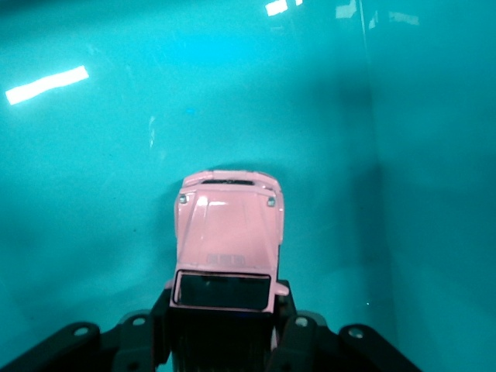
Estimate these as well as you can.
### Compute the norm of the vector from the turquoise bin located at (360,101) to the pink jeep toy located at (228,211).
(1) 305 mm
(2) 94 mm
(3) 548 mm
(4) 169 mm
2

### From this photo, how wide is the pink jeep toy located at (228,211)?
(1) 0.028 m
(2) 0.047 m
2

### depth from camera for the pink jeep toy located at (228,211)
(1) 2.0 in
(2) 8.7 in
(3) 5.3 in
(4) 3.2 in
3

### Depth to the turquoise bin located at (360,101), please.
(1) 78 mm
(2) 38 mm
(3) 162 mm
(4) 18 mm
3

